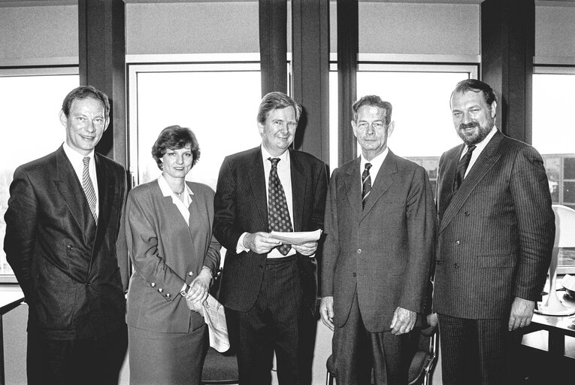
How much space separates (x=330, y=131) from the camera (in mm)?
3299

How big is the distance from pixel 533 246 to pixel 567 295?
1.42 m

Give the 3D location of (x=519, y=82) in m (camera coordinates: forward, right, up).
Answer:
(2.94, 1.72, 0.81)

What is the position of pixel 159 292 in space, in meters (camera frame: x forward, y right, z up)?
(2.08, -0.67, -0.52)

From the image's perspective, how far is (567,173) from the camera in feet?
12.5

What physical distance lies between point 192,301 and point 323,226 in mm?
814

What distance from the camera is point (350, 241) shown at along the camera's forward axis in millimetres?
1979

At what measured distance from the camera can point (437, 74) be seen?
3670mm

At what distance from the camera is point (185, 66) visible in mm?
3459

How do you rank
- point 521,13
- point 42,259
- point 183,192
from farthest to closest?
point 521,13 > point 183,192 > point 42,259

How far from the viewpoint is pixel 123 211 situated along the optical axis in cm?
228

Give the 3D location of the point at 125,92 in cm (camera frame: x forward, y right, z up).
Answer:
(337, -137, 85)

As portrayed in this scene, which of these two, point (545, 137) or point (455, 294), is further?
point (545, 137)

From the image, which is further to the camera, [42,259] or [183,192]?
[183,192]

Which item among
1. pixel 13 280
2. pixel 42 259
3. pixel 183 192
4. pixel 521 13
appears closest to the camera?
pixel 42 259

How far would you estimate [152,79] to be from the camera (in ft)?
11.4

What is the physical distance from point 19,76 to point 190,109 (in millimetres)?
1540

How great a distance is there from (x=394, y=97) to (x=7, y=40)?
345cm

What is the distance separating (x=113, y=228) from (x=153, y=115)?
171cm

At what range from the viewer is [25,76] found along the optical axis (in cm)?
350

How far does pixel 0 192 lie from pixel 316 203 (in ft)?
9.74

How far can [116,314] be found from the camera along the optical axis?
78.8 inches

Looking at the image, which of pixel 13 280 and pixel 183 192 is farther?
pixel 13 280
